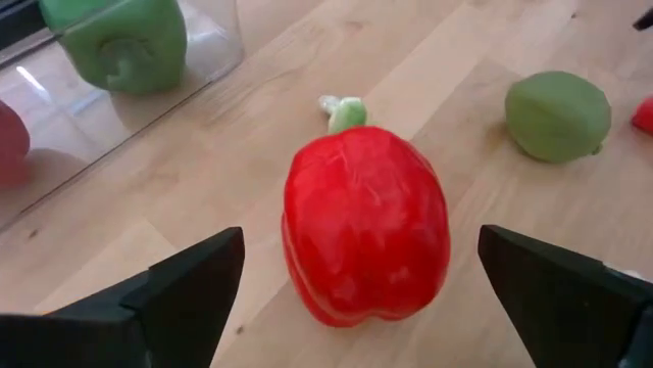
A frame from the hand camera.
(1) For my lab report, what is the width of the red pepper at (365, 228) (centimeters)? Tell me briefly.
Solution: For the red pepper at (365, 228), the width is 6.6cm.
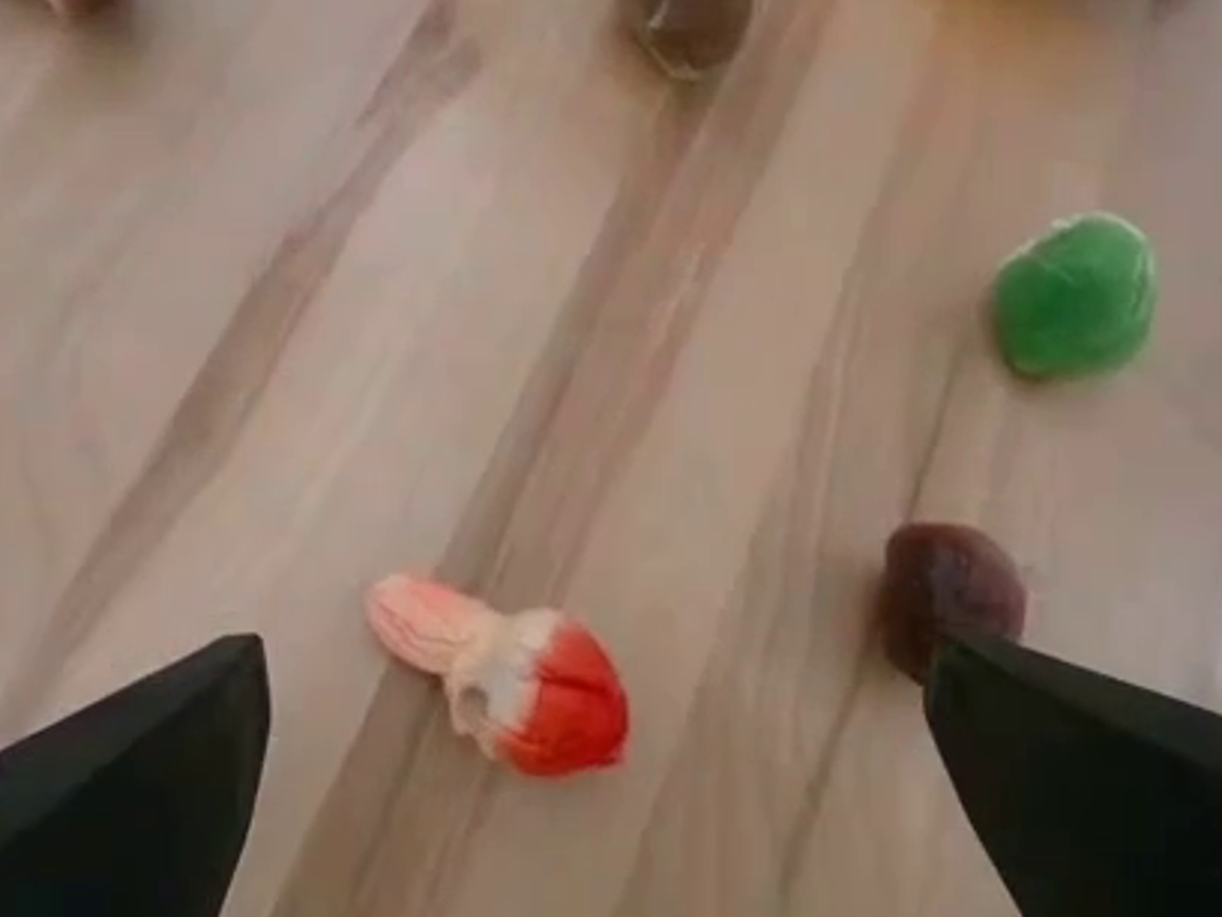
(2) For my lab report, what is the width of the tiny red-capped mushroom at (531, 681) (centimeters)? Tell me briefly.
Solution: For the tiny red-capped mushroom at (531, 681), the width is 1.9cm.
